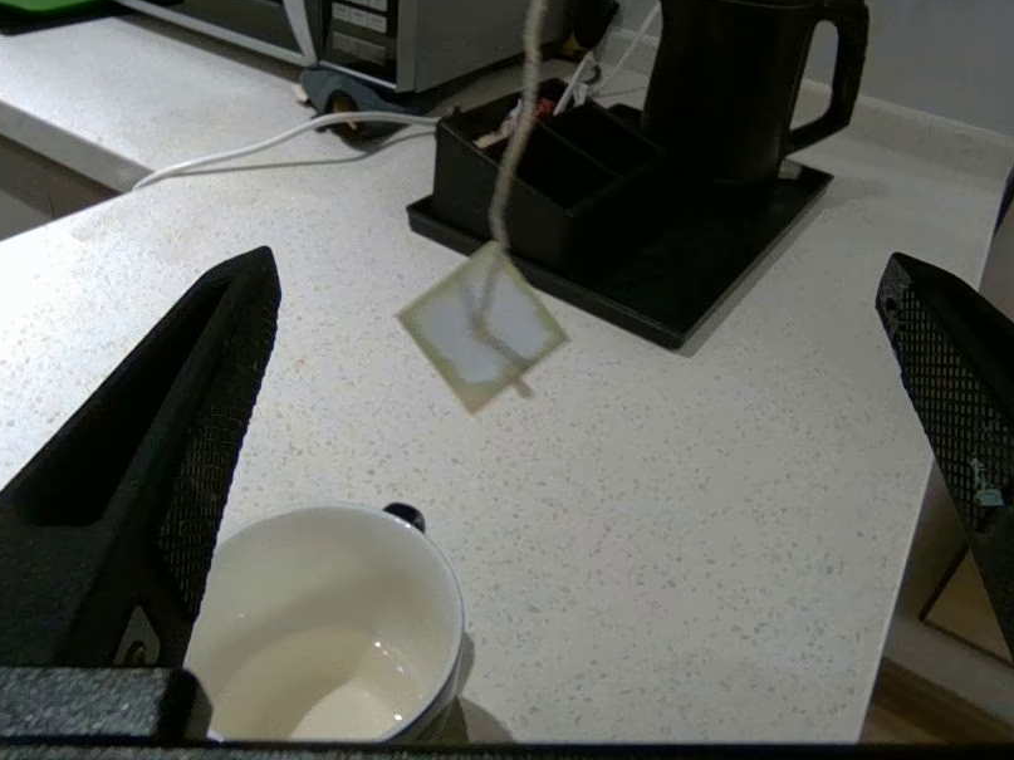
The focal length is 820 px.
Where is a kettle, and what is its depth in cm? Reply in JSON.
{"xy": [744, 10], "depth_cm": 61.3}
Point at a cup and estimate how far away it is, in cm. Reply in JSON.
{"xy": [326, 642], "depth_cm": 25.4}
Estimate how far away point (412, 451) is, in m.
0.445
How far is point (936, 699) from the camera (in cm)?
120.5
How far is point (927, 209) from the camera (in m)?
0.764
